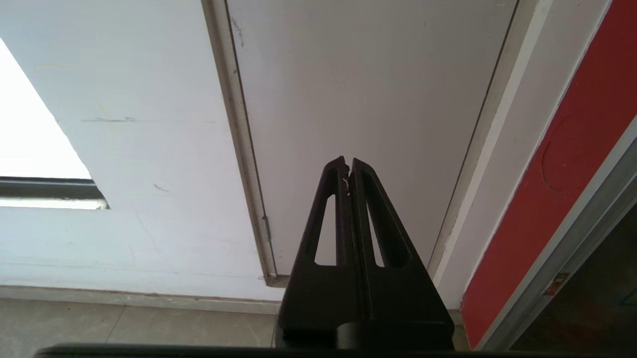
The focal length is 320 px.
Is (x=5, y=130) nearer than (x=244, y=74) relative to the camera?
No

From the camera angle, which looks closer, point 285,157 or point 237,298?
point 285,157

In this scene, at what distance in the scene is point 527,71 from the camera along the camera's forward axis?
563 millimetres

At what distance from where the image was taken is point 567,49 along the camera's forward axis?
21.03 inches

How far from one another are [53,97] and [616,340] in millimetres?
1418

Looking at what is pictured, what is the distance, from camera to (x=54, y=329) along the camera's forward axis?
1145 millimetres

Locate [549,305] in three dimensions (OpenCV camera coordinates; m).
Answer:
(0.518, 0.280, 0.720)

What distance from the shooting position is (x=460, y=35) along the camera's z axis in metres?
0.564

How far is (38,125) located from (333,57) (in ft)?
2.486

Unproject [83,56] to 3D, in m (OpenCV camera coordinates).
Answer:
(-0.447, -0.237, 0.606)

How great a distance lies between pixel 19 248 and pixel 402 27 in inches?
53.63

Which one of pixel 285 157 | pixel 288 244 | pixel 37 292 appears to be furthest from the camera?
pixel 37 292

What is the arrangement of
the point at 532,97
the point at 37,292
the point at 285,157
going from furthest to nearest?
1. the point at 37,292
2. the point at 285,157
3. the point at 532,97

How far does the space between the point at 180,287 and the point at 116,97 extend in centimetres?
72.2

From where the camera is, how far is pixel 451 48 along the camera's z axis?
0.580 meters

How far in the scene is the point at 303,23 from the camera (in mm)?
568

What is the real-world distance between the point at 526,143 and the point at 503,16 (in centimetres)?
25.7

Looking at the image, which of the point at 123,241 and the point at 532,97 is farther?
the point at 123,241

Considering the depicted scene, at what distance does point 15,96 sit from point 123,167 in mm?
288

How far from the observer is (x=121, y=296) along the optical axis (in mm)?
1190

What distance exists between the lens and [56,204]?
0.911 m

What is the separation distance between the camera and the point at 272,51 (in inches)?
23.84

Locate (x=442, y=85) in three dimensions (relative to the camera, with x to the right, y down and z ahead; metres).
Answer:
(0.237, -0.186, 0.623)
